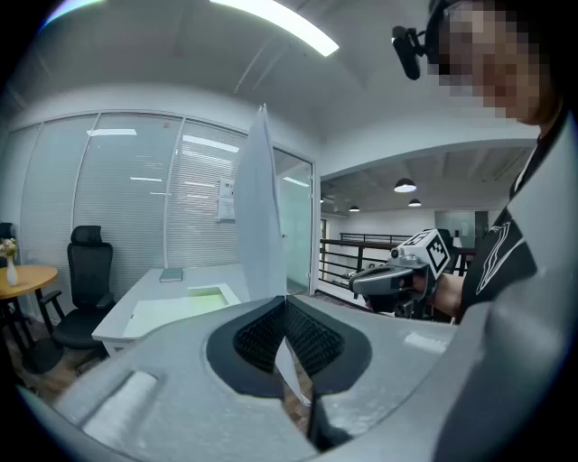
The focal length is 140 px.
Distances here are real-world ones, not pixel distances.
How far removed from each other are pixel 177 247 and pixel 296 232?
66.46 inches

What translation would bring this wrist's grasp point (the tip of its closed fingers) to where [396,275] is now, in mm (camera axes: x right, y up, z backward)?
(147, -13, -49)

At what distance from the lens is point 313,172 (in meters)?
2.334

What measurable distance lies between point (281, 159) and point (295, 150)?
0.319 m

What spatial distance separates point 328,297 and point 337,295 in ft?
0.549

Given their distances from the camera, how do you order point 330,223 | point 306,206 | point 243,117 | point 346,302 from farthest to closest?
1. point 330,223
2. point 306,206
3. point 346,302
4. point 243,117

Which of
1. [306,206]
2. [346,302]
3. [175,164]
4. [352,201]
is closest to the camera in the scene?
[175,164]

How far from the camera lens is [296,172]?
2.269m

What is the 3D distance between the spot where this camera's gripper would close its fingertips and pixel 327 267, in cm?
303.6

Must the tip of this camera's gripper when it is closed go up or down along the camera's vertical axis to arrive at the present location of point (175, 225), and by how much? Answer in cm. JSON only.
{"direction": "up", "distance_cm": 9.6}

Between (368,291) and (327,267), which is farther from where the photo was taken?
(327,267)

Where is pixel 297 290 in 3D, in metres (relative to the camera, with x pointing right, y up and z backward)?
(0.178, -1.076, -2.288)

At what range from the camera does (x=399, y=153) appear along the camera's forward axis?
1420 millimetres

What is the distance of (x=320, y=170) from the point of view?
2436 mm

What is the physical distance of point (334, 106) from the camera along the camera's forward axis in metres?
2.116

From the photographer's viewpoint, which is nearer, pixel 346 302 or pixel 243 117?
pixel 243 117

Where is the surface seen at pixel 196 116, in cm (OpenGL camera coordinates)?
(-107.3, 133.3, -115.0)

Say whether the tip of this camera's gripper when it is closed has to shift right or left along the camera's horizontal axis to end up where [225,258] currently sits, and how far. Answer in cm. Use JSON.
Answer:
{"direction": "left", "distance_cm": 70.6}

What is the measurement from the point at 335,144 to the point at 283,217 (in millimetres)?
1693

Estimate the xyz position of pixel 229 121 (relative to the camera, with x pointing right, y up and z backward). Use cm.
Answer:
(-75.9, 142.9, -144.0)

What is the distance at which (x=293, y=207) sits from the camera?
7.338 ft

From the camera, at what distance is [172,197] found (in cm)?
111.8

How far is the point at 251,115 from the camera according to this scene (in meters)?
1.606

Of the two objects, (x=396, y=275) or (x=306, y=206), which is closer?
(x=396, y=275)

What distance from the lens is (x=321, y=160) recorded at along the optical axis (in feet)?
8.035

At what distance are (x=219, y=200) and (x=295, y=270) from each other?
1635mm

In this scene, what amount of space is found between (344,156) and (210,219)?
2.264 metres
